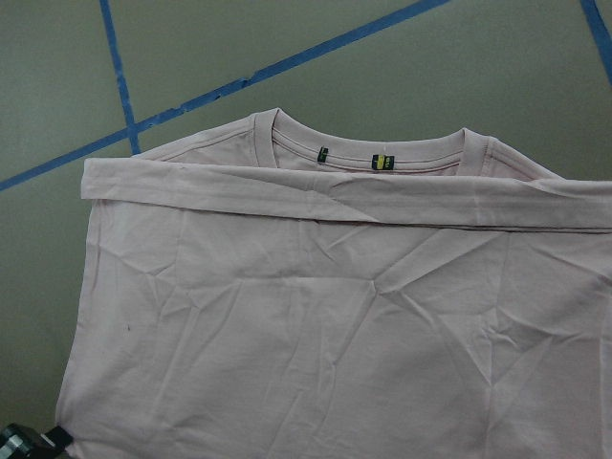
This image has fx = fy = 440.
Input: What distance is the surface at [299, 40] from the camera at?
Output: 37.8cm.
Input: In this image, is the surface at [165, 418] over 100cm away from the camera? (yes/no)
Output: No.
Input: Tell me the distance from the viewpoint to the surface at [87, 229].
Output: 43.9cm.
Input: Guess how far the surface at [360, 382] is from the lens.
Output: 34.7cm.
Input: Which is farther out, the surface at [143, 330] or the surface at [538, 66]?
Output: The surface at [143, 330].
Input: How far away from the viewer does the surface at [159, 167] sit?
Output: 41.7cm.
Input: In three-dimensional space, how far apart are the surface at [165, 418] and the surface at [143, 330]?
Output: 8.1cm.
